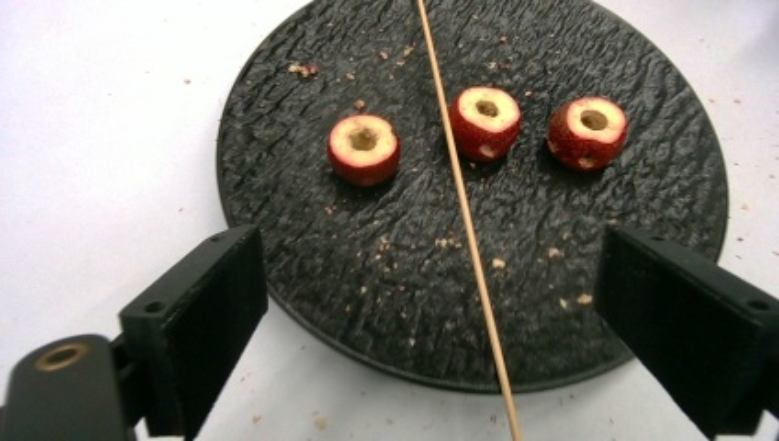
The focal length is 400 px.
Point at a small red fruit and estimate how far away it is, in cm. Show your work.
Position in the image: (364, 142)
Edges: (327, 150), (399, 150)
Size in pixels = 399 - 327 = 72 px
True size ≈ 2.8 cm
Depth = focal length × true size / size in pixels = 400 × 2.8 / 72 = 15.6 cm
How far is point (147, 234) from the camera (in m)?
0.169
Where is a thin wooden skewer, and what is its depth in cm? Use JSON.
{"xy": [504, 386], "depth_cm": 12.2}
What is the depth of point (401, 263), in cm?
15.2
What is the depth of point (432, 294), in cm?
14.6
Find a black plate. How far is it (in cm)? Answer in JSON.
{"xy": [372, 280], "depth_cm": 14.7}
